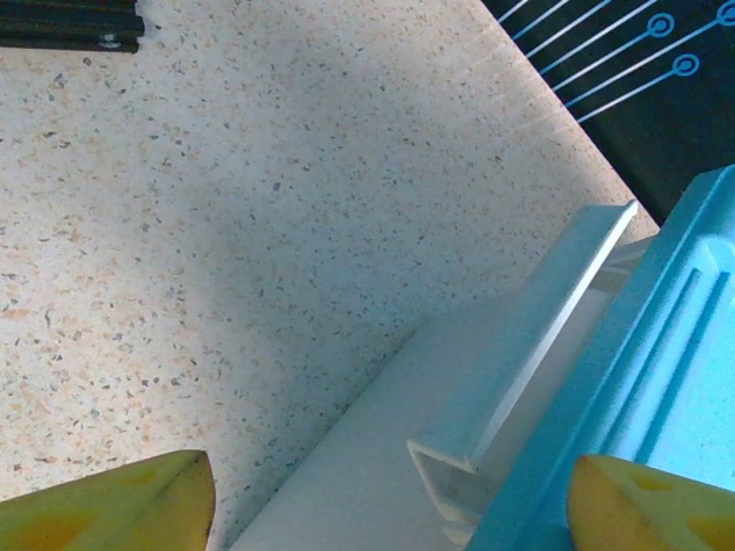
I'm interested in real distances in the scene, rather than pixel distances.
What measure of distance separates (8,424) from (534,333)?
0.622 feet

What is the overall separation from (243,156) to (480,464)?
0.659ft

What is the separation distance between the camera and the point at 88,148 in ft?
0.754

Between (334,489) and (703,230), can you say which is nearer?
(703,230)

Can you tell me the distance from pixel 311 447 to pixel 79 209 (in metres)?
0.149

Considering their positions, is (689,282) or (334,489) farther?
(334,489)

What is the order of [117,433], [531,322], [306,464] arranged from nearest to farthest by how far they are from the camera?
[531,322], [117,433], [306,464]

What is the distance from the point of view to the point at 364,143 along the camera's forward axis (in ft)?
1.029

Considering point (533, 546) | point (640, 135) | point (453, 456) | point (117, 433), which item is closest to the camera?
point (533, 546)

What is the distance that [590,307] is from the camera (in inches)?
5.94

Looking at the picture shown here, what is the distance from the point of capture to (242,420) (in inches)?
9.53

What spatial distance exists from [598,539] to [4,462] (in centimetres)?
20.4

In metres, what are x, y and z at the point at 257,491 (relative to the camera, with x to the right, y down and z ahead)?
(-0.050, 0.099, 0.239)

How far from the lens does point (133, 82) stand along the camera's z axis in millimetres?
246

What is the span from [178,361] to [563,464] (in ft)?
0.591

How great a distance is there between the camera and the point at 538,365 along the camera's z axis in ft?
0.446

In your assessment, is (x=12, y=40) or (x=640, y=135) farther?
(x=640, y=135)

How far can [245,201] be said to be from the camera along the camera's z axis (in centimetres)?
26.4

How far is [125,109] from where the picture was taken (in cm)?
24.2

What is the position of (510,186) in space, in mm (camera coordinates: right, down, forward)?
(103, -64, 379)

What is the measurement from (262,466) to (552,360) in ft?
0.517

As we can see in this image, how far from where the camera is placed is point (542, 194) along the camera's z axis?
1.311 ft

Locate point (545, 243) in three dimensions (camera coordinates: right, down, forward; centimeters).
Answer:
(13.3, -2.4, 39.0)
